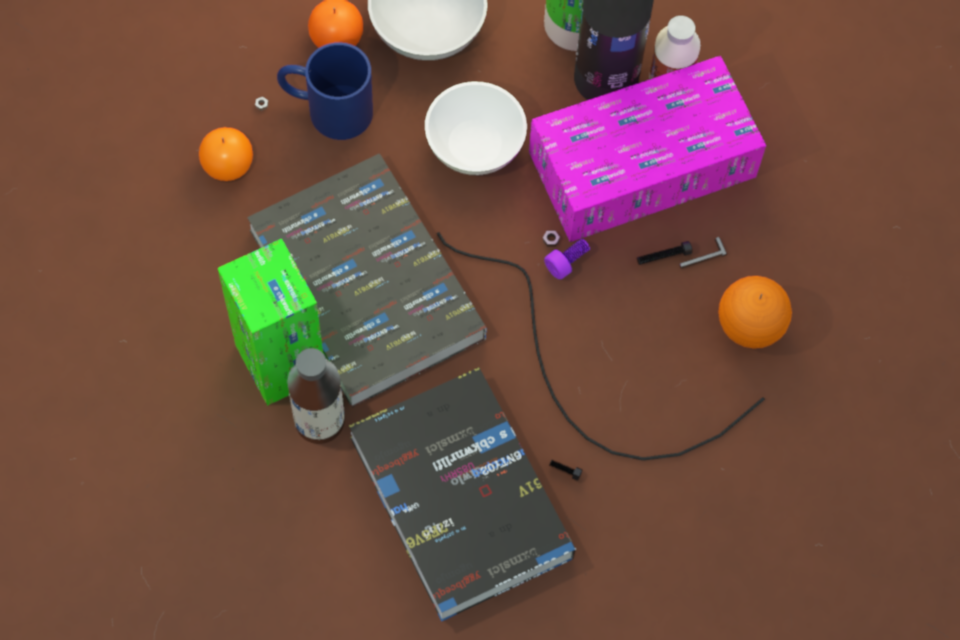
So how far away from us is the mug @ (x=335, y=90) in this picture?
7.6 ft
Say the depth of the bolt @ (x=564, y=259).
7.3 ft
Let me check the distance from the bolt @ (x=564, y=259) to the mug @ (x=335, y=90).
1.1 ft
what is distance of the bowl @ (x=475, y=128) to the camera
7.6 ft
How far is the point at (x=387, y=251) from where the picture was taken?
7.2 ft
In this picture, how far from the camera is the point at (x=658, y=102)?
7.3 ft
